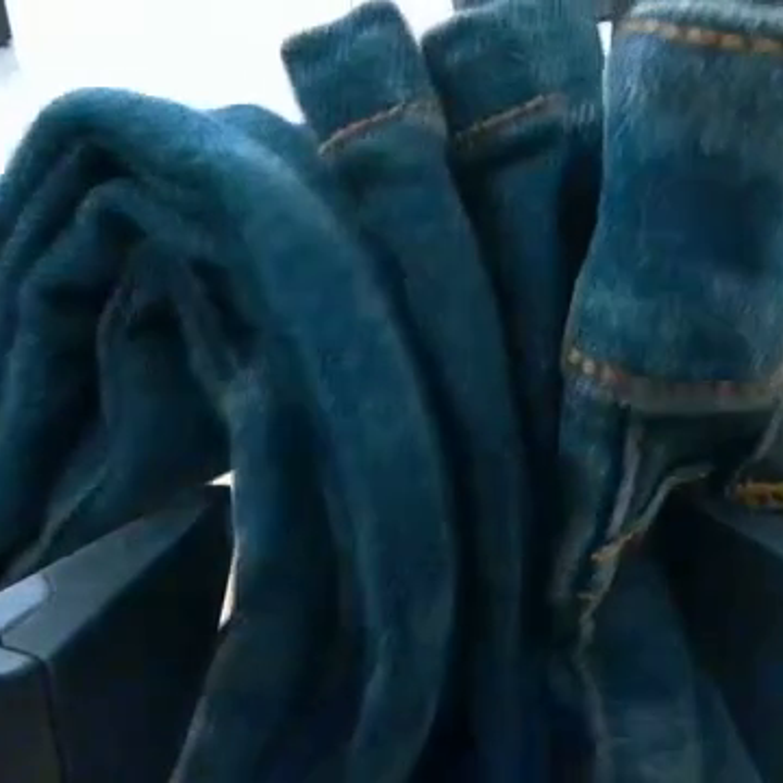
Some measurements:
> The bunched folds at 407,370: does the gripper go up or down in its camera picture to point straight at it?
up
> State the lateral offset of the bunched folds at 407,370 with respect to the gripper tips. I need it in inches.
0.3 inches left
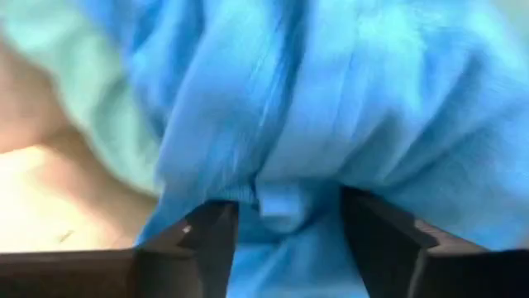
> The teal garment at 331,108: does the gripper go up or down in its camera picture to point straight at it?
up
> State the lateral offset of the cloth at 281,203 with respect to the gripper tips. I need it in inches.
0.3 inches left
